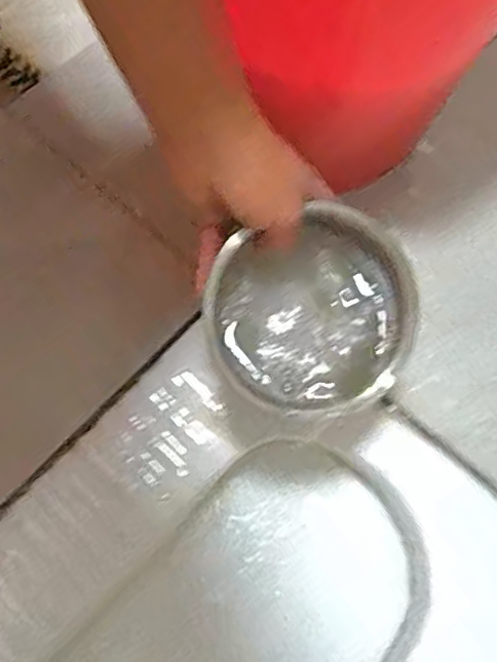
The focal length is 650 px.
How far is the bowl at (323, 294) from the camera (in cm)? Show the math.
Edges: (202, 307), (418, 307)
Physical span ≈ 13.7 cm
Apparent span = 418 − 202 = 216 px
Depth = focal length × physical span / apparent span = 650 × 13.7 / 216 = 41.2 cm
